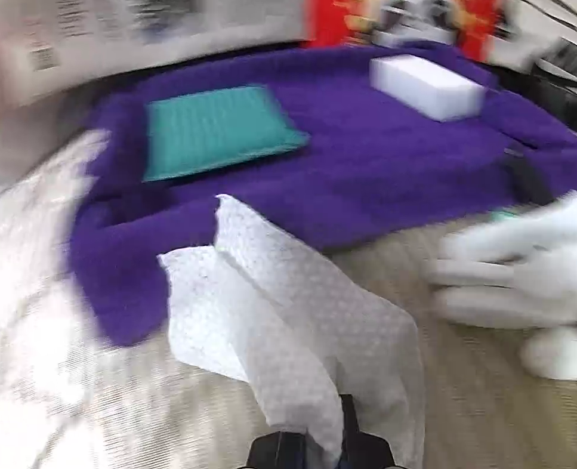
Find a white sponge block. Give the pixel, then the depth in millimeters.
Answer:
[428, 82], 268 millimeters

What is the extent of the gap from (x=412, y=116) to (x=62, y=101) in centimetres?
30.5

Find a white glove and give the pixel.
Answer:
(519, 268)

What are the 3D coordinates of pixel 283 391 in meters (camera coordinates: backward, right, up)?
(-0.084, -0.002, -0.038)

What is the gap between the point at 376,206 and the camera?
0.562ft

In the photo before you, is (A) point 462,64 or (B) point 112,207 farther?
(A) point 462,64

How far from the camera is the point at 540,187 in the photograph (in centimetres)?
18.0

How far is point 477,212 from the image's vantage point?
0.200 m

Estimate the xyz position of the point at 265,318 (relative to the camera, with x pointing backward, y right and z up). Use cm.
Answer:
(-9.6, -0.6, -2.2)

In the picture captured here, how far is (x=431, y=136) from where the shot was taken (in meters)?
0.261

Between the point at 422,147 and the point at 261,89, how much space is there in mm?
137

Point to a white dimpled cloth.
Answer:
(287, 303)

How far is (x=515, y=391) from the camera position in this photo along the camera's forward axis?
12.6cm

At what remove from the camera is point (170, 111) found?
261 mm

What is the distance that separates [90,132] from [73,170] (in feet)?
0.206

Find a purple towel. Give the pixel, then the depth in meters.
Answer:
[352, 149], 0.245 meters

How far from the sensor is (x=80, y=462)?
0.366ft

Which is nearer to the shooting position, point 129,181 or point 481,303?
point 481,303

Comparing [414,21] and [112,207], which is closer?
[112,207]

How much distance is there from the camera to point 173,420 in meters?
0.126

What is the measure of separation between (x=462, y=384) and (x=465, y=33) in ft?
1.305
